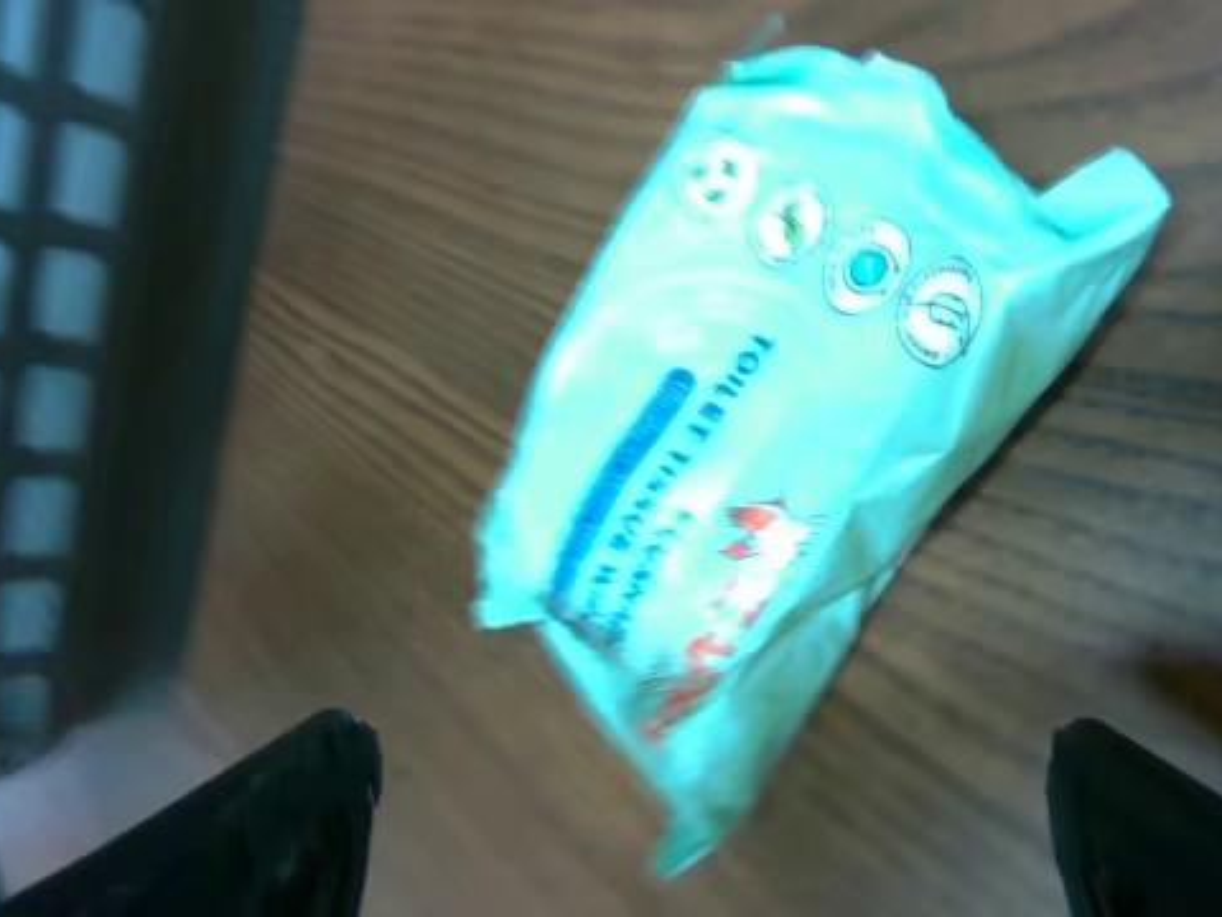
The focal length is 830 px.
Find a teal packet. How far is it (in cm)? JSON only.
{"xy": [843, 296], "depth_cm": 11.3}
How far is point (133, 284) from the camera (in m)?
0.268
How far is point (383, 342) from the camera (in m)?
0.241
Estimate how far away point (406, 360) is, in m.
0.232
